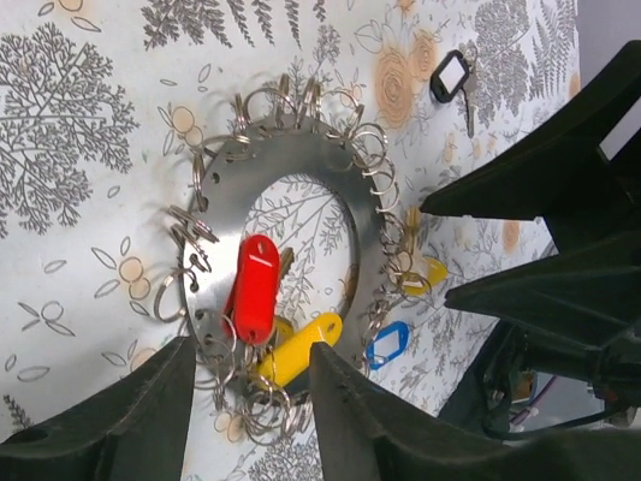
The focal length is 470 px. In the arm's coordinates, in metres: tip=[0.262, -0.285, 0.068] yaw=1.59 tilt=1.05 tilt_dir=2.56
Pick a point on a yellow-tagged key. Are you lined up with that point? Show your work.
Yellow-tagged key: at (286, 361)
Spot straight below the gripper: (163, 331)
Gap right in the image ≈ 0.054 m
Gap up in the image ≈ -0.017 m
Image right, in the arm's axes = (cos(yaw), sin(yaw)) = (cos(1.59), sin(1.59)) = (-0.019, 1.000)
Image up, in the arm's axes = (-sin(yaw), cos(yaw)) = (-1.000, -0.019)
Move = gap right × image right + gap up × image up = 0.054 × (-0.019, 1.000) + (-0.017) × (-1.000, -0.019) = (0.016, 0.054) m
Target = tip + move = (0.262, -0.285) + (0.016, 0.054) = (0.278, -0.231) m
Length of the move = √(0.016² + 0.054²) = 0.056 m
Lined up (within 0.02 m)? 0.056 ≥ 0.02, so no
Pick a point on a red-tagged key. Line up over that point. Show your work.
Red-tagged key: at (257, 259)
Spot straight below the gripper: (163, 331)
Gap right in the image ≈ 0.043 m
Gap up in the image ≈ 0.028 m
Image right, in the arm's axes = (cos(yaw), sin(yaw)) = (cos(1.59), sin(1.59)) = (-0.019, 1.000)
Image up, in the arm's axes = (-sin(yaw), cos(yaw)) = (-1.000, -0.019)
Move = gap right × image right + gap up × image up = 0.043 × (-0.019, 1.000) + 0.028 × (-1.000, -0.019) = (-0.029, 0.042) m
Target = tip + move = (0.262, -0.285) + (-0.029, 0.042) = (0.233, -0.243) m
Length of the move = √((-0.029)² + 0.042²) = 0.051 m
Lined up already (within 0.02 m)? 0.051 ≥ 0.02, so no
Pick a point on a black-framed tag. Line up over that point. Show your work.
Black-framed tag: at (450, 77)
Spot straight below the gripper: (163, 331)
Gap right in the image ≈ 0.215 m
Gap up in the image ≈ 0.148 m
Image right, in the arm's axes = (cos(yaw), sin(yaw)) = (cos(1.59), sin(1.59)) = (-0.019, 1.000)
Image up, in the arm's axes = (-sin(yaw), cos(yaw)) = (-1.000, -0.019)
Move = gap right × image right + gap up × image up = 0.215 × (-0.019, 1.000) + 0.148 × (-1.000, -0.019) = (-0.152, 0.212) m
Target = tip + move = (0.262, -0.285) + (-0.152, 0.212) = (0.110, -0.073) m
Length of the move = √((-0.152)² + 0.212²) = 0.261 m
Lined up already (within 0.02 m)? 0.261 ≥ 0.02, so no
